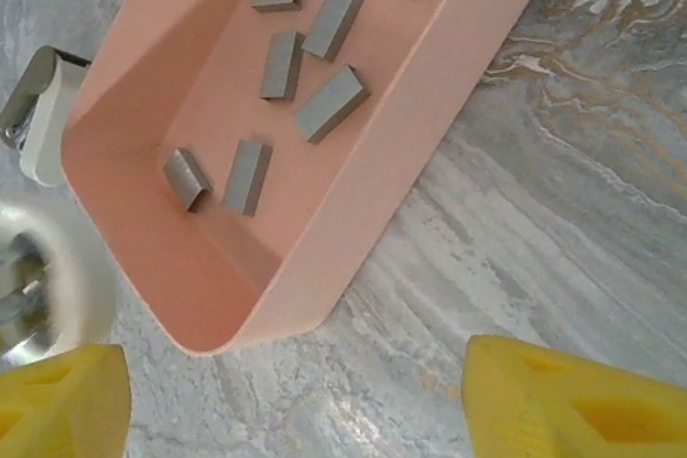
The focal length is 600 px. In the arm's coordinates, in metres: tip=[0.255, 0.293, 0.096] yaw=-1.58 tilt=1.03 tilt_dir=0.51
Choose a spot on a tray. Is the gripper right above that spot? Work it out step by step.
Tray: at (447, 105)
Spot straight below the gripper: (496, 375)
Offset right in the image ≈ 0.003 m
Offset up in the image ≈ 0.069 m
Image right, in the arm's axes = (cos(yaw), sin(yaw)) = (cos(-1.58), sin(-1.58)) = (-0.009, -1.000)
Image up, in the arm's axes = (-sin(yaw), cos(yaw)) = (1.000, -0.009)
Move = offset right × image right + offset up × image up = 0.003 × (-0.009, -1.000) + 0.069 × (1.000, -0.009) = (0.069, -0.004) m
Goal = tip + move = (0.255, 0.293) + (0.069, -0.004) = (0.324, 0.289) m
Distance to move = √(0.069² + (-0.004)²) = 0.069 m
Lined up (within 0.02 m)? 0.069 ≥ 0.02, so no
